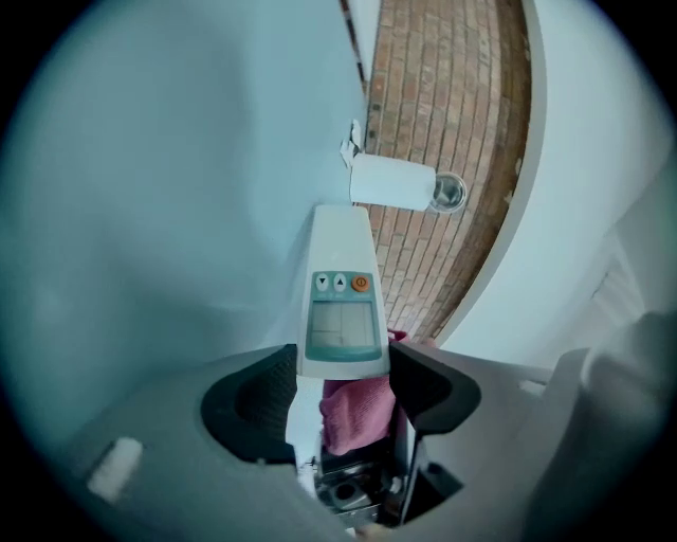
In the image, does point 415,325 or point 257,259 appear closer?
point 257,259

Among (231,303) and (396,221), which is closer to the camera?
(231,303)

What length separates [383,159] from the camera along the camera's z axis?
359 millimetres

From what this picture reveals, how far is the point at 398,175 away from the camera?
354mm

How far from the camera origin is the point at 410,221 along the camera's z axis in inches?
25.49

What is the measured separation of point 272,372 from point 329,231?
0.103 metres

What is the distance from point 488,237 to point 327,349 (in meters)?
0.892

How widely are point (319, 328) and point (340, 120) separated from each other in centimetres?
27.7

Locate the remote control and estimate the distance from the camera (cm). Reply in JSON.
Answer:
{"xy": [341, 302], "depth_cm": 10.1}

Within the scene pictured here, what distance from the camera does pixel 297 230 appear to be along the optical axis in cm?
14.9

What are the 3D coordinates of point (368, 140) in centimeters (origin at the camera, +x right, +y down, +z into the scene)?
(10.3, -47.7, 51.1)

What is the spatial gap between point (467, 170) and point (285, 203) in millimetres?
737

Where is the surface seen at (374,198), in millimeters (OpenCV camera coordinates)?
(91, -184, 413)

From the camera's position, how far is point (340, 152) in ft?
0.775

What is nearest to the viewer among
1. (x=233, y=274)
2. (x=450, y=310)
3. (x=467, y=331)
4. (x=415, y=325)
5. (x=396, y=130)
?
(x=233, y=274)

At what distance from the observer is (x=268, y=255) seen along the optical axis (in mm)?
111

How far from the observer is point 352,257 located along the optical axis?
0.115 meters

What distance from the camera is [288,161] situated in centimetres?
10.6

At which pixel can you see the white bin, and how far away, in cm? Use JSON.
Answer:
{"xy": [388, 181], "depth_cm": 36.4}
